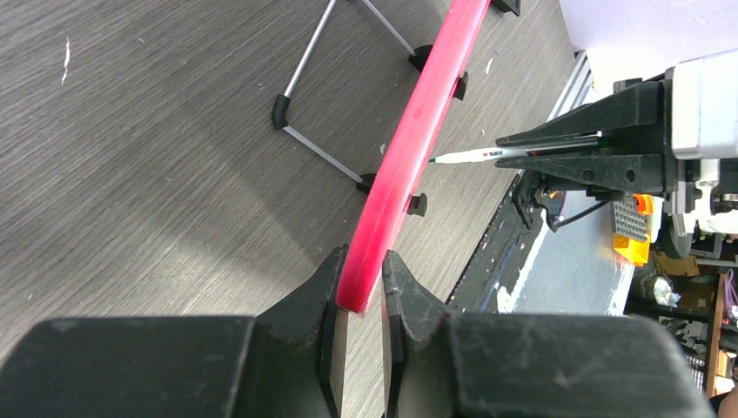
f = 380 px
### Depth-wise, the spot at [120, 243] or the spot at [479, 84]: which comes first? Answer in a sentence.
Between the spot at [120, 243] and the spot at [479, 84], the lens is nearest to the spot at [120, 243].

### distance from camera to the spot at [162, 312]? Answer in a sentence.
In this image, the depth of the spot at [162, 312] is roughly 9.3 in.

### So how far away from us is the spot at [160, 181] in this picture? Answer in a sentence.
The camera depth at the spot at [160, 181] is 9.3 in.

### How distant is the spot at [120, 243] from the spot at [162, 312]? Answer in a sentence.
The spot at [162, 312] and the spot at [120, 243] are 2.0 in apart.

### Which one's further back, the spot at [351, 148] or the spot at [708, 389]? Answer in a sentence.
Ranking the spot at [351, 148] and the spot at [708, 389] by depth, the farther comes out as the spot at [708, 389].

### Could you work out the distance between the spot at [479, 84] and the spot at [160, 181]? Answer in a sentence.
From the spot at [479, 84] to the spot at [160, 181] it is 15.4 in.

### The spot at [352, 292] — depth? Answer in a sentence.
Looking through the camera, the spot at [352, 292] is about 4.0 in away.

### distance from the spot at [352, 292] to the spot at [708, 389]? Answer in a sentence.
The distance separating the spot at [352, 292] and the spot at [708, 389] is roughly 120.7 in.

